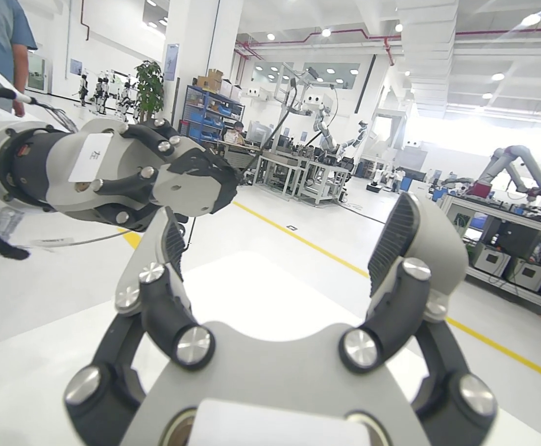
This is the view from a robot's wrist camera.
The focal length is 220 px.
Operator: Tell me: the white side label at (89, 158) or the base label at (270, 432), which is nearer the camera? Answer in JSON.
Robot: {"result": "base label"}
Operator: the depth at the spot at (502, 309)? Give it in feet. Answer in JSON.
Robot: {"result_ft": 6.8}
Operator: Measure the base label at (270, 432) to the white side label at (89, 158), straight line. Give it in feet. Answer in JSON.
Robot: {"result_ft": 0.6}
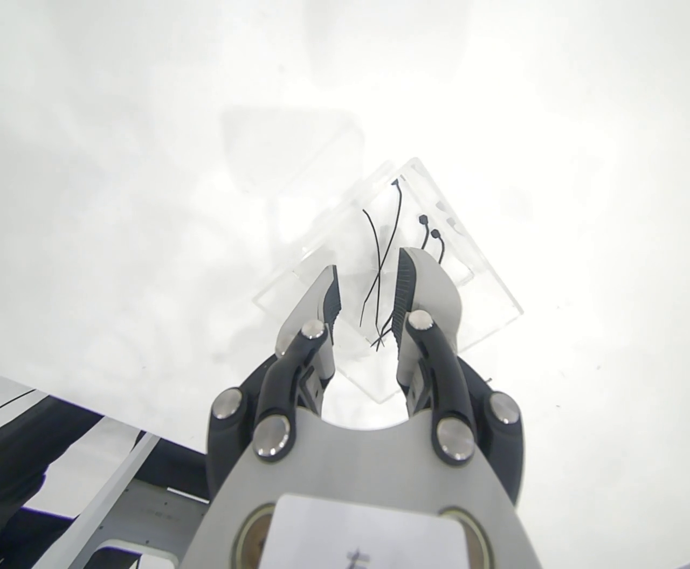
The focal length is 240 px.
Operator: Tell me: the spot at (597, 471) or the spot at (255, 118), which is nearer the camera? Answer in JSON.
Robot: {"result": "spot at (255, 118)"}
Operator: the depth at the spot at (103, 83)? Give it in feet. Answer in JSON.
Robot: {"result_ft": 0.4}
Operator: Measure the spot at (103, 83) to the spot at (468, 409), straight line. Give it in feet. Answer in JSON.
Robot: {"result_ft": 0.6}
